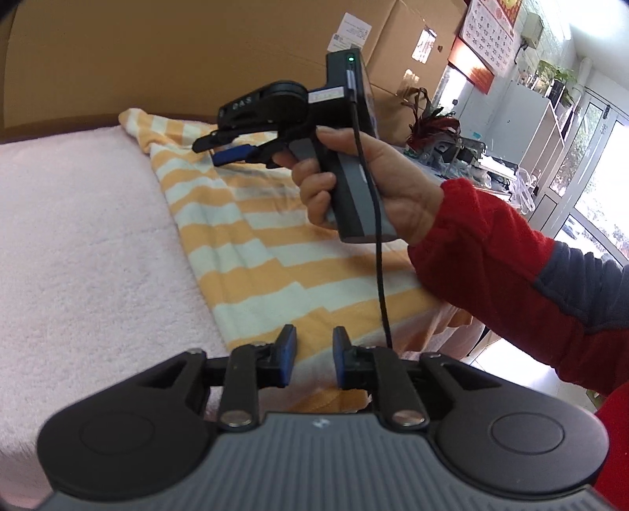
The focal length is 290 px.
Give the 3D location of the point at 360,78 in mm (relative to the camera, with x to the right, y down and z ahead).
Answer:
(31, -151, 207)

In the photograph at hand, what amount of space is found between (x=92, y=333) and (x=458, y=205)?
0.910ft

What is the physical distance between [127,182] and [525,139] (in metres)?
1.254

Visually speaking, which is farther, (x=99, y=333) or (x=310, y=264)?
(x=310, y=264)

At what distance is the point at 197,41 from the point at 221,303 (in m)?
0.402

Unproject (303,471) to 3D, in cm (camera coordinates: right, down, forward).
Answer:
(-0.4, 3.9, 4.4)

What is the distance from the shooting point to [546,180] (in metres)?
1.487

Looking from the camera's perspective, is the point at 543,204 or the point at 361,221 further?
the point at 543,204

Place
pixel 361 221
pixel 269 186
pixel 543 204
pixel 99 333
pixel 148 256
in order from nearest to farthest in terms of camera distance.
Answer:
pixel 99 333, pixel 148 256, pixel 361 221, pixel 269 186, pixel 543 204

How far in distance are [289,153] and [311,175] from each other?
4.4 cm

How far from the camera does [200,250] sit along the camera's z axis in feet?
0.646

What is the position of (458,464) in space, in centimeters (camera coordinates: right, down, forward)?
(2.6, 3.9, 4.2)

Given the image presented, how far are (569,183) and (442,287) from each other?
207.5 cm

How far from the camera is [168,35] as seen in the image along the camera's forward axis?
28.4 centimetres

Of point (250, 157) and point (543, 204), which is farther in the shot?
point (543, 204)

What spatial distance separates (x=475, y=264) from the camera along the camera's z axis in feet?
0.743

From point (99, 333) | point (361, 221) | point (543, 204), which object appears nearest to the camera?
point (99, 333)

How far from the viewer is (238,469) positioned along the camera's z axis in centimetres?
4.3

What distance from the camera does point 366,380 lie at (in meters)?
0.093

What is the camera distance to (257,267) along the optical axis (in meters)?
0.205

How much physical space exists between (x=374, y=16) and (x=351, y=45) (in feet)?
0.280

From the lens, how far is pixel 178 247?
0.646ft

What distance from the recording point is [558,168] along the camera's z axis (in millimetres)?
1452
